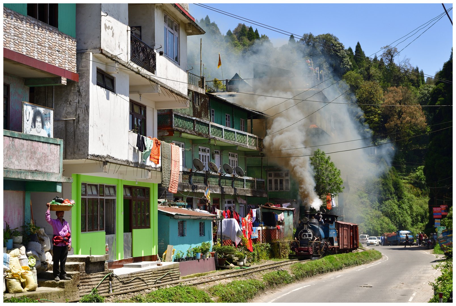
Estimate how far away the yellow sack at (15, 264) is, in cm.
1156.2
